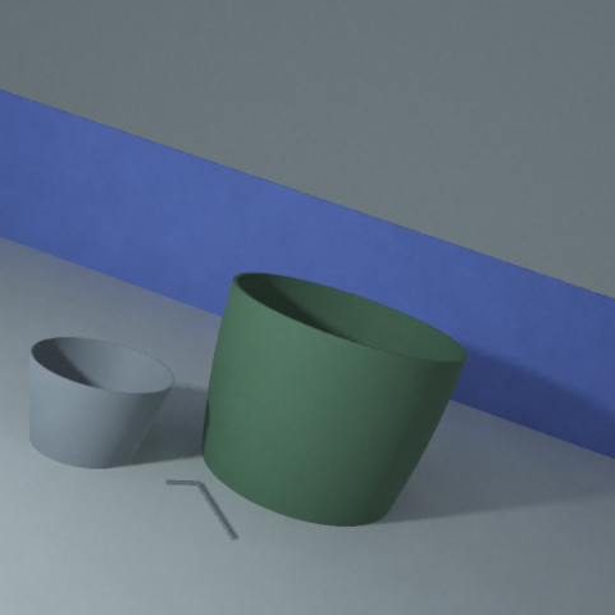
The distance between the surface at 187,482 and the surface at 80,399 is 11.1 cm.
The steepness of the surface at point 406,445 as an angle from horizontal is 83°.
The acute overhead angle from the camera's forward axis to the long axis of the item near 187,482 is 32°.
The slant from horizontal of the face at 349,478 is 81°.
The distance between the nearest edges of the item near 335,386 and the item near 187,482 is 2.1 cm.
